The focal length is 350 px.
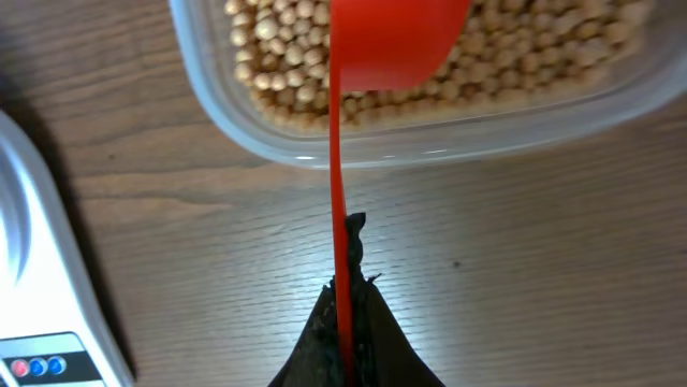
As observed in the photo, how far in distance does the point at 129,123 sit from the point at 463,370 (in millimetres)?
240

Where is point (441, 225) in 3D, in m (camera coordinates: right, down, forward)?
(0.054, 0.018, 0.186)

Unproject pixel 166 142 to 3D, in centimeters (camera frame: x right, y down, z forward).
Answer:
(-9.8, -2.8, 19.6)

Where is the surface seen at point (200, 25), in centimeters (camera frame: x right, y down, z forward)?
(-4.5, -5.3, 11.1)

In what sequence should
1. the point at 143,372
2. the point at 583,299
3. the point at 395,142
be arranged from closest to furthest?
the point at 395,142 < the point at 583,299 < the point at 143,372

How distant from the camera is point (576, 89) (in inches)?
4.45

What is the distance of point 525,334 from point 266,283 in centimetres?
15.0

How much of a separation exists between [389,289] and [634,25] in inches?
6.08

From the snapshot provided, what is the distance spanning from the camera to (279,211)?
0.197m

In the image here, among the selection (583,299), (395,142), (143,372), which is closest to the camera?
(395,142)

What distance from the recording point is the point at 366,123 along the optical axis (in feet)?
0.416

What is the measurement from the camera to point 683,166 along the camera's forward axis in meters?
0.165

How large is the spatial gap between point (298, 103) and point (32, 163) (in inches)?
6.66

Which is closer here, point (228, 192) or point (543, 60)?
point (543, 60)

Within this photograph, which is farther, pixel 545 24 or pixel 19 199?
pixel 19 199

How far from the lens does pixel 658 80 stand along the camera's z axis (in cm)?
9.8

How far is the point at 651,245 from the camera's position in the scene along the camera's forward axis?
174 mm

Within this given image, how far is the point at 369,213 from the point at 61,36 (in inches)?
7.73

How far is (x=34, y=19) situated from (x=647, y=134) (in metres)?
0.323

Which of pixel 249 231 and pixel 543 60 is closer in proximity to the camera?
pixel 543 60

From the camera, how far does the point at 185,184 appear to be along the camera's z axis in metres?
0.201

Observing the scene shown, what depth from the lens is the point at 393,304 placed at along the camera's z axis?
0.656 ft

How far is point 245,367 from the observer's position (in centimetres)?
22.3
